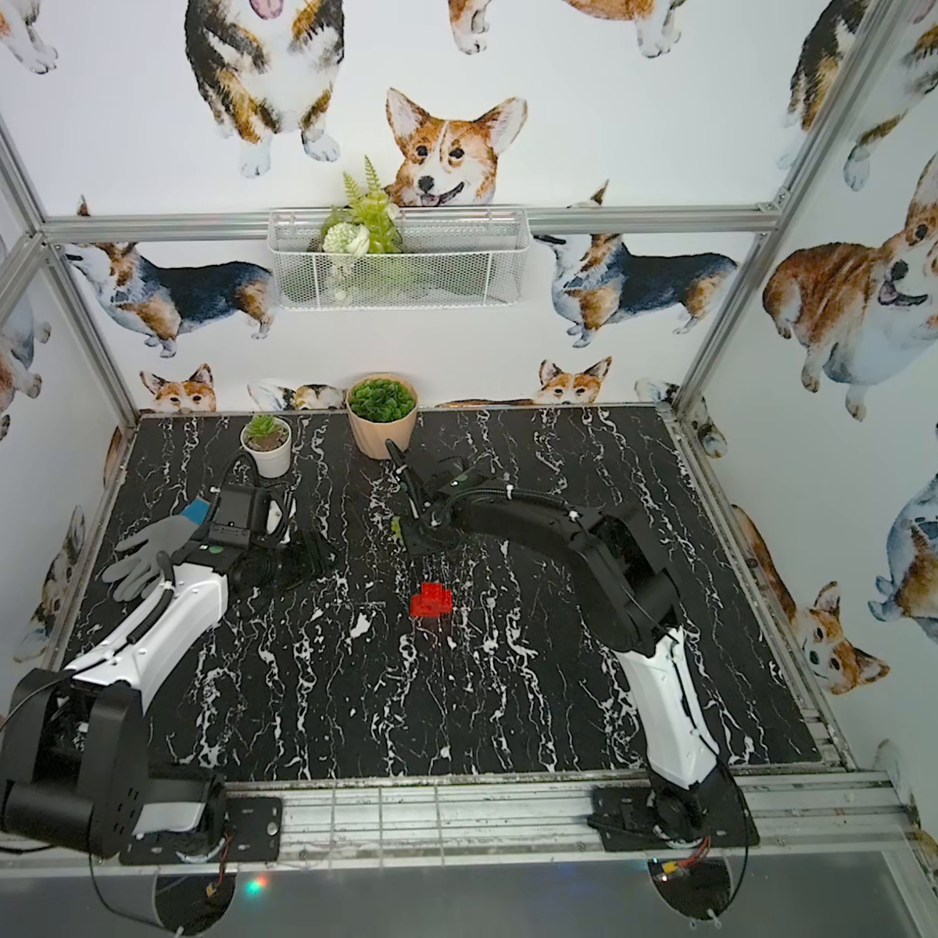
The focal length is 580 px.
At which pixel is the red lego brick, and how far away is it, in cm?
(434, 600), 91.2 cm
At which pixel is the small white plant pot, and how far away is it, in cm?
(269, 438), 109.3 cm
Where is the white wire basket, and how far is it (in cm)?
(324, 258), 86.0 cm
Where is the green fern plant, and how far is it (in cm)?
(367, 223), 84.4 cm
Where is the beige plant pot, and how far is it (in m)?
(381, 407), 1.092 m
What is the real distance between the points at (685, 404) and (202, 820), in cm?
116.5
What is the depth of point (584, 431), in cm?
121.5
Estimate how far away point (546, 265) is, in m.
1.02
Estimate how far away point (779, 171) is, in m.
0.91
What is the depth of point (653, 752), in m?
0.67
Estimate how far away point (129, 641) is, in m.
0.50
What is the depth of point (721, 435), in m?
1.17
